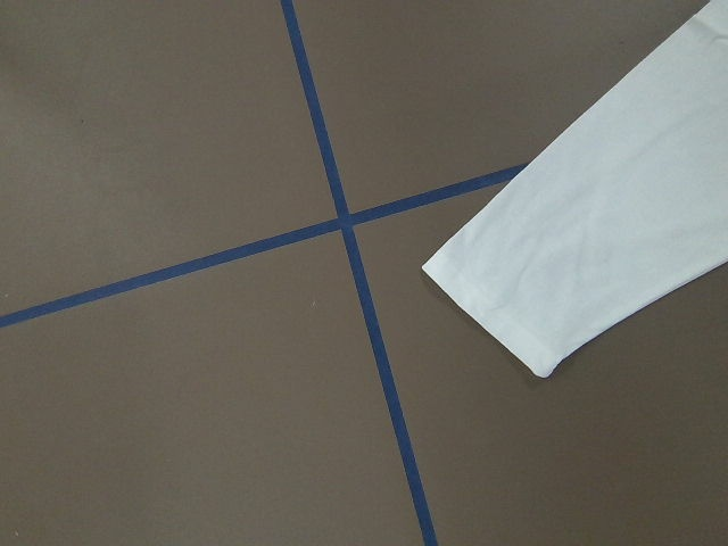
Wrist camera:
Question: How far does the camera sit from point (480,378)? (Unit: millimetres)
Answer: Point (480,378) appears at a camera distance of 413 millimetres.

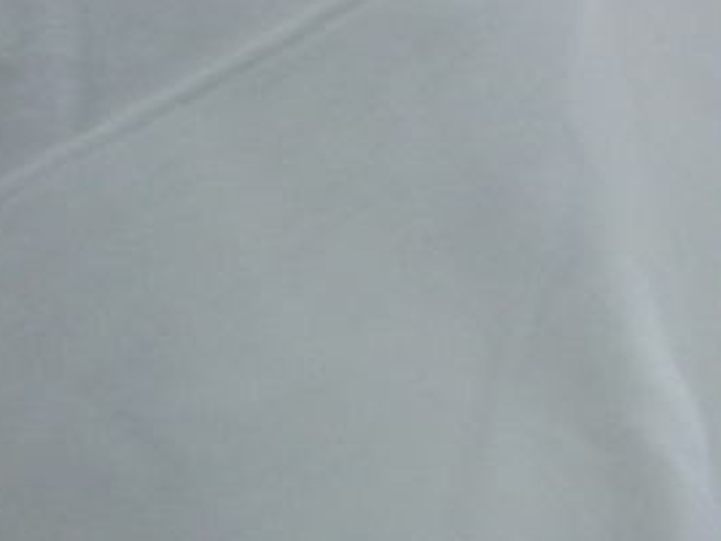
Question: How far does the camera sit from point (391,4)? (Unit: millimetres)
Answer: Point (391,4) appears at a camera distance of 246 millimetres.

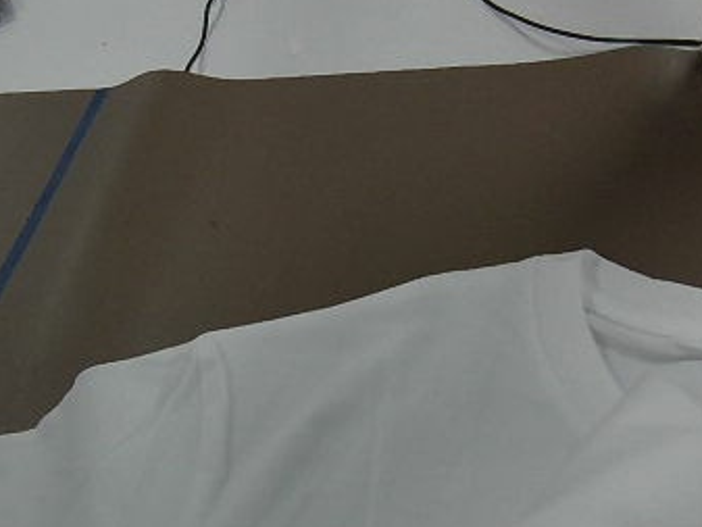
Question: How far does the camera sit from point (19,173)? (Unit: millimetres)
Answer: Point (19,173) appears at a camera distance of 591 millimetres.

